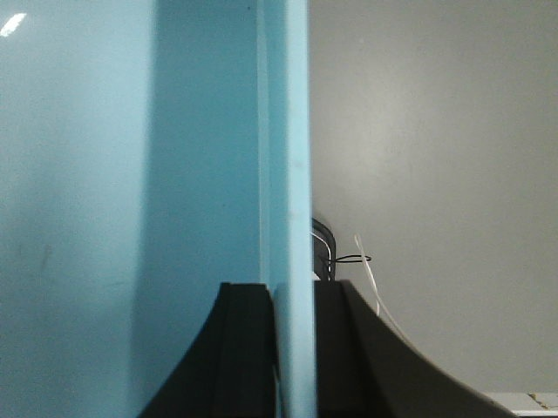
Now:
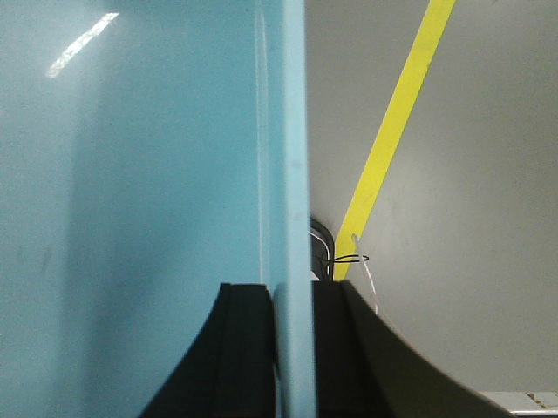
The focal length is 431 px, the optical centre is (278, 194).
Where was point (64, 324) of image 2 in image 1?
[66, 324]
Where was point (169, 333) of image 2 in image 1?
[169, 333]
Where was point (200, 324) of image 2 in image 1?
[199, 324]
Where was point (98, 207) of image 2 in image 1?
[100, 210]
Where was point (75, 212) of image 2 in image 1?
[77, 215]
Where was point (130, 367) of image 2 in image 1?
[131, 366]
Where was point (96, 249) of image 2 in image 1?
[97, 251]
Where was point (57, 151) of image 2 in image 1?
[59, 155]
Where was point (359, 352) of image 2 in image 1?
on the gripper
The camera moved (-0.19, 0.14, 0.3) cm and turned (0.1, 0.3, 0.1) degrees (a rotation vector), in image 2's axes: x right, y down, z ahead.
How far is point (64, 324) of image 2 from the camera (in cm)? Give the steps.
Match in image 1: (66, 324)
Lens distortion: small
Without the rotation = (66, 324) rotated by (-0.1, -0.3, -0.1) degrees = (63, 326)
Shift in y = 326 - 324 = 2 px, too small to triangulate
Depth by eye: about 18.0 cm
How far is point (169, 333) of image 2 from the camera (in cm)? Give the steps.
Match in image 1: (169, 333)
Lens distortion: small
Without the rotation = (169, 333) rotated by (-0.1, -0.3, -0.1) degrees = (167, 334)
Shift in x = 167 - 169 = -2 px, too small to triangulate
Depth by eye: about 18.2 cm
